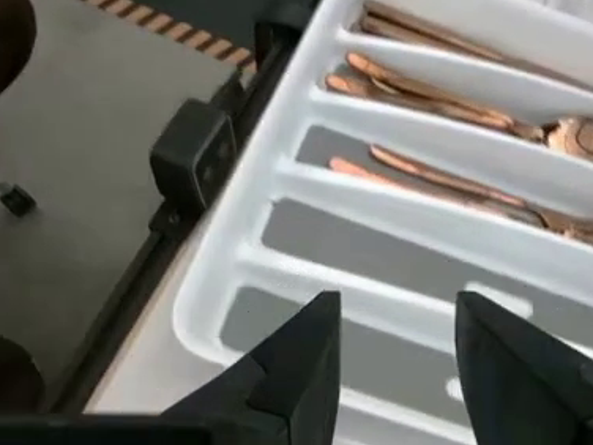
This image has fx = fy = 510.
- range to the spot at pixel (434, 258): 299 mm.
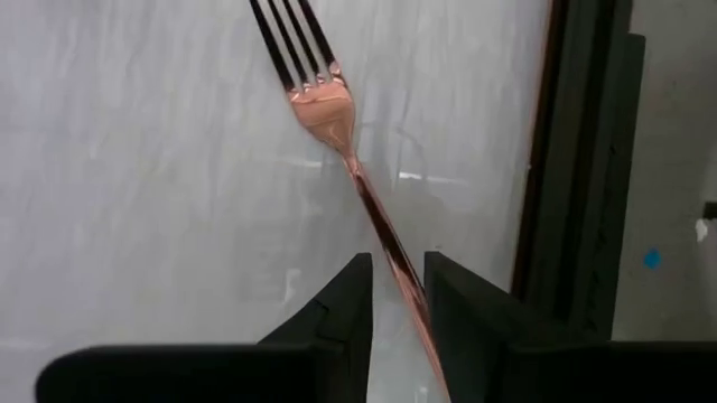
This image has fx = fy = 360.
- range to the spot at pixel (485, 353): 63 mm.
